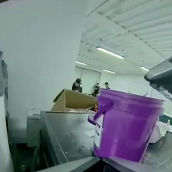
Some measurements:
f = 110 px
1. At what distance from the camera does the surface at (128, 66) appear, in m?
It's about 5.270m away.
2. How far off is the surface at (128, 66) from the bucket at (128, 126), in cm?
Somewhere around 554.0cm.
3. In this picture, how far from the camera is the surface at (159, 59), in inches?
I'd estimate 158.6in.
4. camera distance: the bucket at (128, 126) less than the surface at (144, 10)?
Yep.
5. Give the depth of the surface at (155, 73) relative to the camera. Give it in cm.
22.1cm or so.
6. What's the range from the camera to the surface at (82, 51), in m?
About 4.663m.
